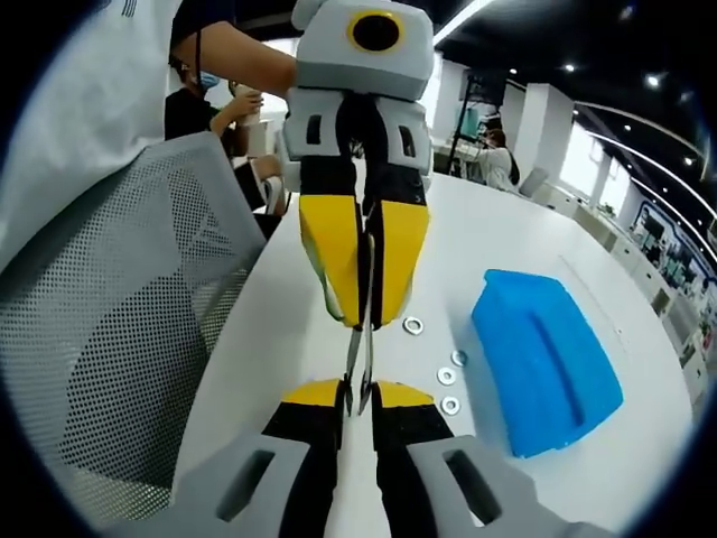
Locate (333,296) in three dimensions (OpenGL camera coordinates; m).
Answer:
(-0.010, -0.008, -0.079)

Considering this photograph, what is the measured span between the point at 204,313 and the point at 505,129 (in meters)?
4.799

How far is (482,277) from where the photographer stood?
0.283 m

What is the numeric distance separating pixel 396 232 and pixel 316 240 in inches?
1.15

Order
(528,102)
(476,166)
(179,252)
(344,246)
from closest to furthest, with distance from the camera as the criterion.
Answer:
(344,246), (179,252), (476,166), (528,102)

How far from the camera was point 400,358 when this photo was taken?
179mm

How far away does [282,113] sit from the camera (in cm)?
344.1

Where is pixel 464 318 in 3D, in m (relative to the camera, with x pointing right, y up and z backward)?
(0.103, -0.045, -0.220)

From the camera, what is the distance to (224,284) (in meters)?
0.233

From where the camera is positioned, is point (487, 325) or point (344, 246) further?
point (487, 325)

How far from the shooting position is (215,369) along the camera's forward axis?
0.143 meters

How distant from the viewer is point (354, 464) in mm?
110

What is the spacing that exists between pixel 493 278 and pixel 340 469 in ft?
0.630

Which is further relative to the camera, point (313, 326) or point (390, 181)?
point (313, 326)

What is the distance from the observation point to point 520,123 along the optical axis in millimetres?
2943

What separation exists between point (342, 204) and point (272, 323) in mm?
140

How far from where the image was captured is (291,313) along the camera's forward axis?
7.85 inches

